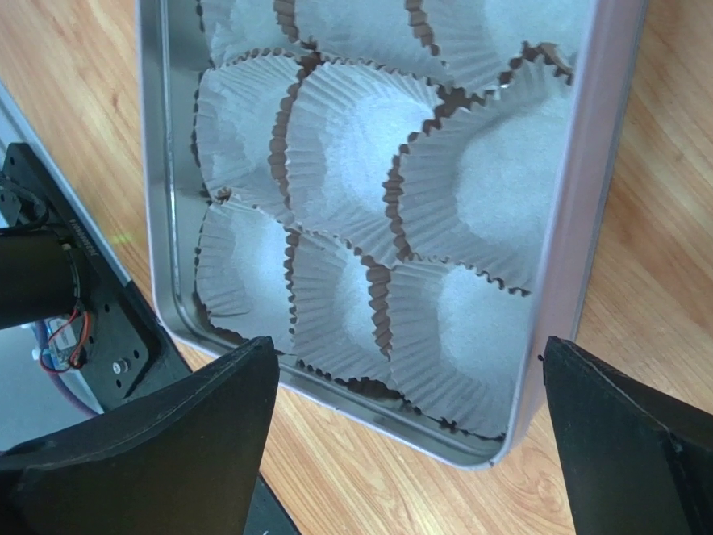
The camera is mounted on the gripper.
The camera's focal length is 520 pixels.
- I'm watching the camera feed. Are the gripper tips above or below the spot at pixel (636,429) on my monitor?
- above
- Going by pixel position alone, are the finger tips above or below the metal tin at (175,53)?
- below
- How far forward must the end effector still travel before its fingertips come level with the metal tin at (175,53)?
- 14.4 cm
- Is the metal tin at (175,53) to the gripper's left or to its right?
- left
